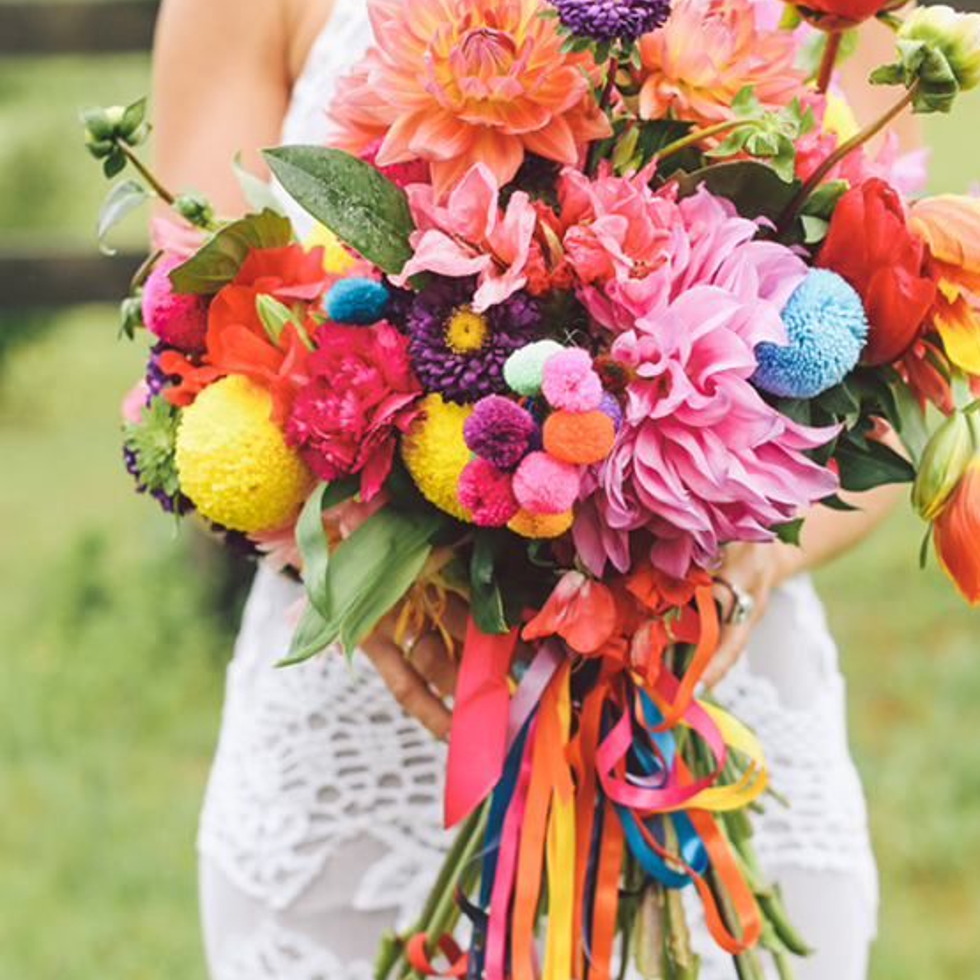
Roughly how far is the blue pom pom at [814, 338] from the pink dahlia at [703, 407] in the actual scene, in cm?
Around 6.2 cm.

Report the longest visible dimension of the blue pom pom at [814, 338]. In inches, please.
Around 2.3 in.

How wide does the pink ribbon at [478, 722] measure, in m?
Around 0.026 m.

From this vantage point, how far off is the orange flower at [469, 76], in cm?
Around 104.5 cm.

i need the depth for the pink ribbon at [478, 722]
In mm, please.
Around 1175 mm.

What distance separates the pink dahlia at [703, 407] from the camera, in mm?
Around 1039 mm.

